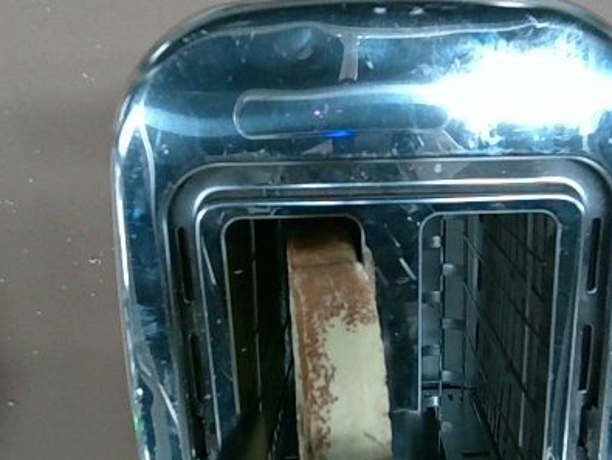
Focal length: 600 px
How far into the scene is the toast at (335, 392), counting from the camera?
128 millimetres.

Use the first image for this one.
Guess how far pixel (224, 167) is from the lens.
154 millimetres.

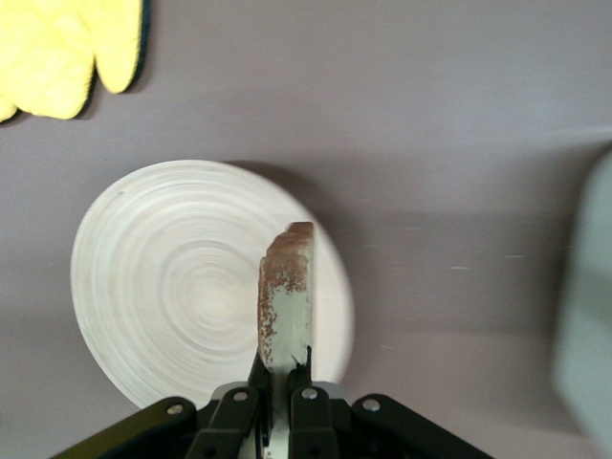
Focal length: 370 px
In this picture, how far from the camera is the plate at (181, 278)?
401 millimetres.

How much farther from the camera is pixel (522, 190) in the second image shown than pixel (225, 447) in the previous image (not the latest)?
178 millimetres.

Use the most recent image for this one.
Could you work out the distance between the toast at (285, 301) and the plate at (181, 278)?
303 millimetres.

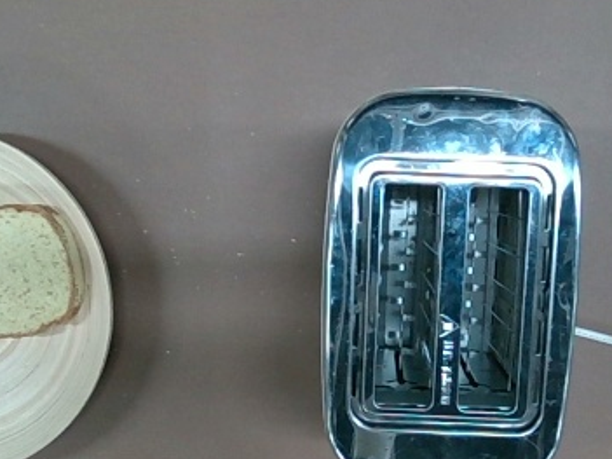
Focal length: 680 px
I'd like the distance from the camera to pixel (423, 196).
504 millimetres.

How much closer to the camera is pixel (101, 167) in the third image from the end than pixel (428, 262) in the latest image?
130 millimetres.

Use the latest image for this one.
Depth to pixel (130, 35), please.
597 millimetres.

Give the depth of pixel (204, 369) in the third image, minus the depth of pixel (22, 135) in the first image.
264 millimetres.

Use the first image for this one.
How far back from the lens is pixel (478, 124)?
144 millimetres.

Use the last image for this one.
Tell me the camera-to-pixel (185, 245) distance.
605 millimetres.

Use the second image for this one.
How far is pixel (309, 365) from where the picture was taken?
143 millimetres.

